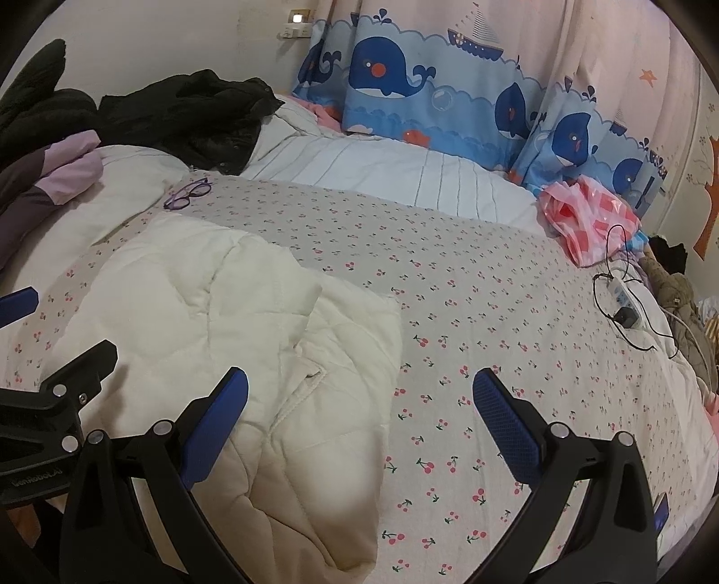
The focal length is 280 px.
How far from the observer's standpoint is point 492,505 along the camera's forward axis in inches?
7.39

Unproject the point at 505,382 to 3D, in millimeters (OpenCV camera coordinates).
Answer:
(185, 113, 299)

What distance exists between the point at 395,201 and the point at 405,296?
0.324 meters

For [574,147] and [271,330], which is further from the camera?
[574,147]

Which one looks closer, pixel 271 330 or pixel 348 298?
pixel 271 330

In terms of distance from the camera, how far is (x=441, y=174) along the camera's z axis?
0.715 metres

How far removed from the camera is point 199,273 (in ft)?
0.592

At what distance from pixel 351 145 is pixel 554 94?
2.451 feet

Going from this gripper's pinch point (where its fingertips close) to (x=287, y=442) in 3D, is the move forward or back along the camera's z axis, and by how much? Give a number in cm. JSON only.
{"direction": "forward", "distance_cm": 2.4}

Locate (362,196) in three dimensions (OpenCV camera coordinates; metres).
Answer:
(0.012, -0.219, 0.611)

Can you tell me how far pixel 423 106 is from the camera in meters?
0.795

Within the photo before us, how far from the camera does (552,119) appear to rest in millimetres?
622

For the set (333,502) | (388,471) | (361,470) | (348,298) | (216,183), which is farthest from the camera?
(216,183)

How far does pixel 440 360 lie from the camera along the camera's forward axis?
318 mm

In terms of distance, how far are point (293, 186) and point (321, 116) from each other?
0.459m

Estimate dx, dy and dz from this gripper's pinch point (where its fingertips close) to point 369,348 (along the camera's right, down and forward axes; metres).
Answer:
(0.009, 0.013, 0.113)

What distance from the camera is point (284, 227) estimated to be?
485 mm

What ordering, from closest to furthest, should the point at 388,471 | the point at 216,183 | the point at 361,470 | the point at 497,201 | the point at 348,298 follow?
the point at 361,470
the point at 388,471
the point at 348,298
the point at 216,183
the point at 497,201

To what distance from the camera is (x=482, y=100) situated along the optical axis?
2.423ft

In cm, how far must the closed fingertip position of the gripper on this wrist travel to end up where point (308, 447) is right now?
7.3

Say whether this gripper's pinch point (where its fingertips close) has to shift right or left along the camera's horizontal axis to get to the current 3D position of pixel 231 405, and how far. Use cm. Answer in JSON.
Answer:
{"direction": "left", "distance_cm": 5.2}

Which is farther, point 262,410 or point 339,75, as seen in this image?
point 339,75

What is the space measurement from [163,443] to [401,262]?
1.375ft

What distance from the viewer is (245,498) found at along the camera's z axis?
0.333ft

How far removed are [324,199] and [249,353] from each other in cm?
48.2

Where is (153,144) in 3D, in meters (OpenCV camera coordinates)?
(-0.521, -0.376, 0.486)

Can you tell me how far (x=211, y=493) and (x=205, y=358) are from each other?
0.278 feet
